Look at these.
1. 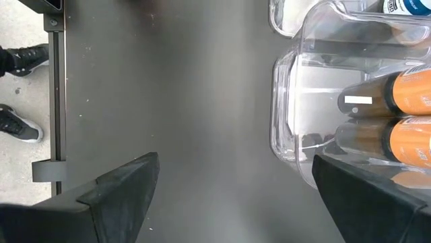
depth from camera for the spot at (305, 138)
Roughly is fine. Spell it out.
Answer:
Thirty centimetres.
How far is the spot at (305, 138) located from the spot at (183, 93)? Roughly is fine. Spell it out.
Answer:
Eighteen centimetres.
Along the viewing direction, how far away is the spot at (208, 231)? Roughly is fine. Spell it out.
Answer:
Twenty-nine centimetres.
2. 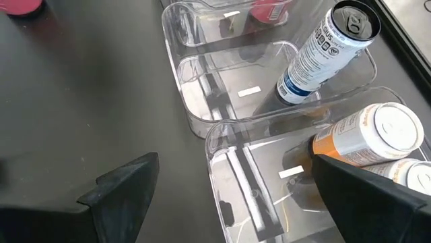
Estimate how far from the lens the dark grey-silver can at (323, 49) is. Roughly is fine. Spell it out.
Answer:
Twenty-five centimetres.
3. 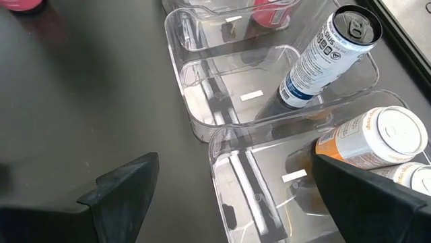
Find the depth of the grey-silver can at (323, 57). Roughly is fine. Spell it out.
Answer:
Twenty-five centimetres.
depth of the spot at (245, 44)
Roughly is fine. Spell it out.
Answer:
Forty-one centimetres.
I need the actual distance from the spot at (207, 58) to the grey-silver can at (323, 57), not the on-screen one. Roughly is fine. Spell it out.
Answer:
Twenty centimetres.
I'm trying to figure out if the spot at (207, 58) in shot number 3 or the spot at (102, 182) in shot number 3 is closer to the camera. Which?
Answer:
The spot at (102, 182) in shot number 3.
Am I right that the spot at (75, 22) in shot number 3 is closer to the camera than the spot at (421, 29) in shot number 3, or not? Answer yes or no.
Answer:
Yes.
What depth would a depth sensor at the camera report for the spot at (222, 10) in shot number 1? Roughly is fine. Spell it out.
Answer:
Thirty centimetres.
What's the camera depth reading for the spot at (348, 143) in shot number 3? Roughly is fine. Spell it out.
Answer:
Twenty-six centimetres.
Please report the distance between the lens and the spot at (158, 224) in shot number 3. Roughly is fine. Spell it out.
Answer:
Twenty-nine centimetres.
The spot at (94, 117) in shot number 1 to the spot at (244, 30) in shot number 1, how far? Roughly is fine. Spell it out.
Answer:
Twenty-three centimetres.
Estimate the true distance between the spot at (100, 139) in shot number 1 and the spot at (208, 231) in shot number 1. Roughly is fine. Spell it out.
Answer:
Nineteen centimetres.
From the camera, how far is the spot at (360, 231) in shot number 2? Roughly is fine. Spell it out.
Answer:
Eight centimetres.
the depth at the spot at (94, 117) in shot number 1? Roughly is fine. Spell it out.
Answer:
Twenty-eight centimetres.
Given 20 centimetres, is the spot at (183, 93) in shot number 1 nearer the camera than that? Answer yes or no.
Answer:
No.
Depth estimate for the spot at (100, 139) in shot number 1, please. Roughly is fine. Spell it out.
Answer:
Twenty-eight centimetres.
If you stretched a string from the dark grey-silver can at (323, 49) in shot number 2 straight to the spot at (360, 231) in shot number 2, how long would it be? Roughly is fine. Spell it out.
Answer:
Twenty-two centimetres.
